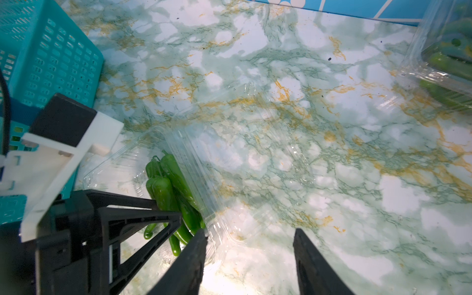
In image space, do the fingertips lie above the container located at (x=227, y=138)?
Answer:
No.
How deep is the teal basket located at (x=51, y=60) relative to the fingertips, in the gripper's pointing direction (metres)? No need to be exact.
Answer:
About 0.18 metres.
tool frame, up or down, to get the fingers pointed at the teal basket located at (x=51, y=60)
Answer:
It's up in the gripper's frame.
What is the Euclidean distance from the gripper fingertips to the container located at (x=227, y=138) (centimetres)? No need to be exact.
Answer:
Looks like 17 centimetres.
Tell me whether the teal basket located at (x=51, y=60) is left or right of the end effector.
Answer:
Going by the photo, left.
